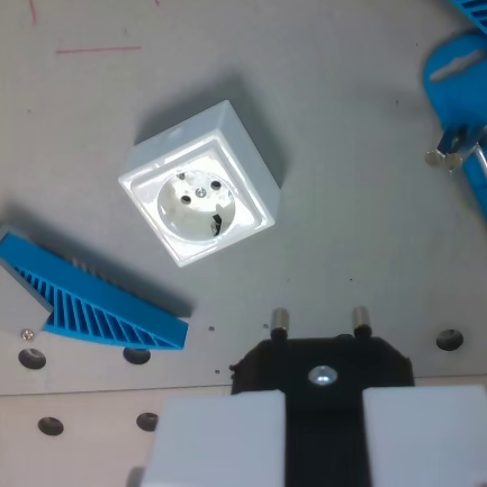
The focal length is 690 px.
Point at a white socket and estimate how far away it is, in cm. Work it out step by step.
Position in the image: (198, 180)
Endpoints: (170, 128), (229, 244)
Size in the image = √((229 - 170)² + (244 - 128)²) = 130 px
Physical size ≈ 7.3 cm
Distance = focal length · physical size / size in the image = 690 · 7.3 / 130 = 38.7 cm
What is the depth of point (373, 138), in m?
0.39
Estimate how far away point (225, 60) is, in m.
0.37
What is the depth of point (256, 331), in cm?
45.7
